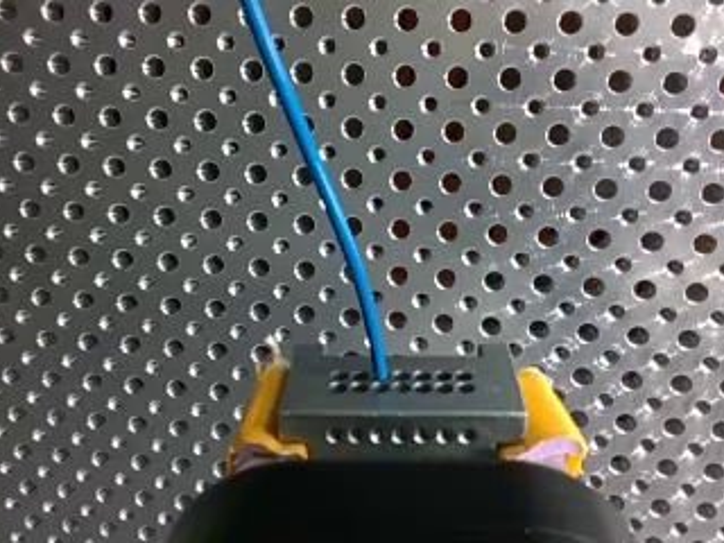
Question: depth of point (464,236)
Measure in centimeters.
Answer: 27.8

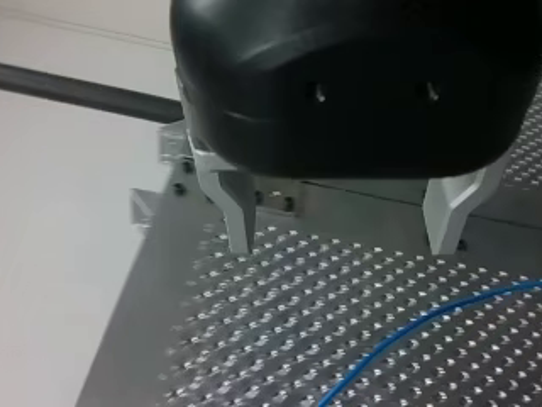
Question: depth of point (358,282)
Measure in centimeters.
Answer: 43.9

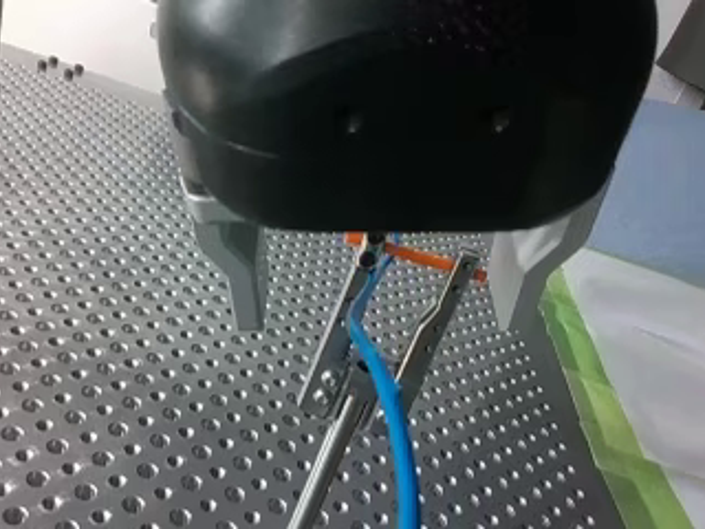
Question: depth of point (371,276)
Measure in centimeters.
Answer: 18.0

